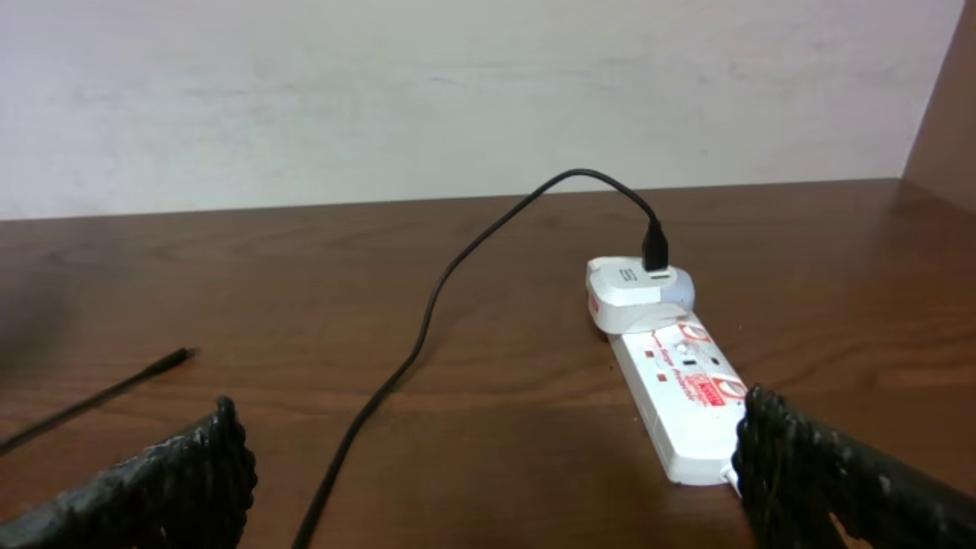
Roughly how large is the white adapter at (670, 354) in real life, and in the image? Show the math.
Actual span ≈ 15.7 cm
Edge pixels: (625, 258), (728, 479)
Span in pixels = sqrt((728 - 625)^2 + (479 - 258)^2) = 244 px
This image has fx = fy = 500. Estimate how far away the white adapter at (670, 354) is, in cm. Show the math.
Depth = focal length * actual span / span in pixels = 500 * 15.7 / 244 = 32.2 cm
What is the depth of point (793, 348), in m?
0.358
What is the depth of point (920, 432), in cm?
29.0
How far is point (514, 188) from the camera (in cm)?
61.7
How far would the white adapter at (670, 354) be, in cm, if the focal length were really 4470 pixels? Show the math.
Depth = focal length * actual span / span in pixels = 4470 * 15.7 / 244 = 287.6 cm
